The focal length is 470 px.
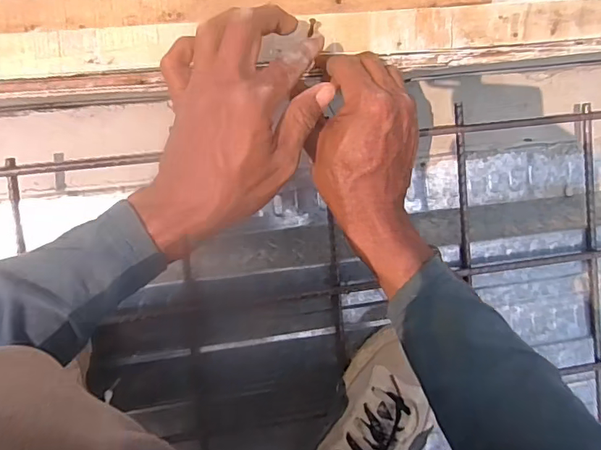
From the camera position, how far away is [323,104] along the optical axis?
1.043 ft

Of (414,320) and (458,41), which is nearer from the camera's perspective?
(414,320)

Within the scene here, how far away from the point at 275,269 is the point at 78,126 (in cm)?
25.6

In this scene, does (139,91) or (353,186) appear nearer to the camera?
(353,186)

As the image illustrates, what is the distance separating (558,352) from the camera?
631mm

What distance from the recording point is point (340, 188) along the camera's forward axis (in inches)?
13.25

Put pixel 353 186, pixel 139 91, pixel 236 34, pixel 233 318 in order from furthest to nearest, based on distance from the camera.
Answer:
pixel 233 318 → pixel 139 91 → pixel 353 186 → pixel 236 34

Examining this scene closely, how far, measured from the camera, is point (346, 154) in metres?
0.327

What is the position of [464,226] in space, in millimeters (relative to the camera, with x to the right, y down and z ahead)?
(178, -2, 515)

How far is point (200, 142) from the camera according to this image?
0.955 feet

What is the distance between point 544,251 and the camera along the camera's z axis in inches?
21.32

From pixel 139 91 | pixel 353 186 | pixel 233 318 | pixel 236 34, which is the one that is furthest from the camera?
pixel 233 318

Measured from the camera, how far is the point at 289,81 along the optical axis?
0.986 ft

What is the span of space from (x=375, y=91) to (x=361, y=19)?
0.103 metres

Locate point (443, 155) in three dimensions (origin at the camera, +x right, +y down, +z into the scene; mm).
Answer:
(170, -85, 552)

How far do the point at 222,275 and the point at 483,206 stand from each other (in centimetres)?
31.0

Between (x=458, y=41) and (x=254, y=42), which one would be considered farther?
(x=458, y=41)

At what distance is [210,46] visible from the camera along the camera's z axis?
0.299 metres

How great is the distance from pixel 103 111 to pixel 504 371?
44.1 centimetres

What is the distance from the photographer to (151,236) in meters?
0.290

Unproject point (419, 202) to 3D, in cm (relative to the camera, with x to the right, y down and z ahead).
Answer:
(14.1, -3.0, 56.3)

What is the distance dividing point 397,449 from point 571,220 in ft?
1.053

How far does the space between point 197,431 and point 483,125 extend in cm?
43.5
